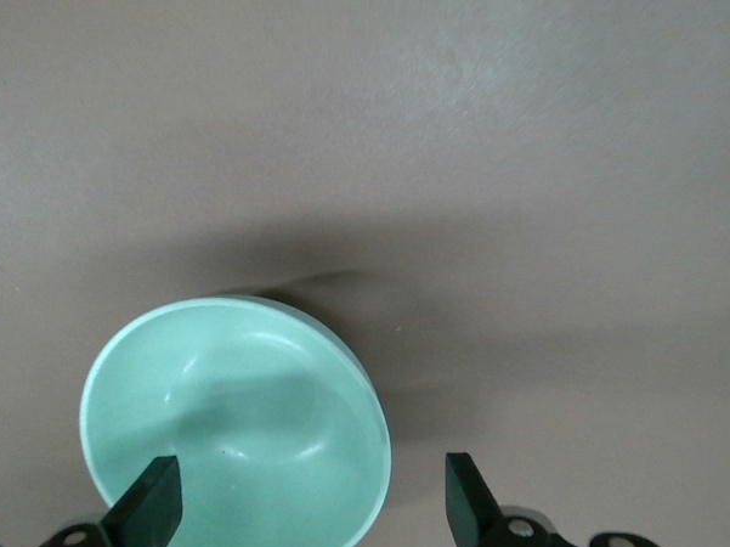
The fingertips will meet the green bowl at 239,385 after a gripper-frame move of 4.1cm to the left, 0.5cm up and 7.5cm forward.
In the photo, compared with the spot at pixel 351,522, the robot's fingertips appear higher.
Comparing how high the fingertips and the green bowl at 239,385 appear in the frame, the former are lower.
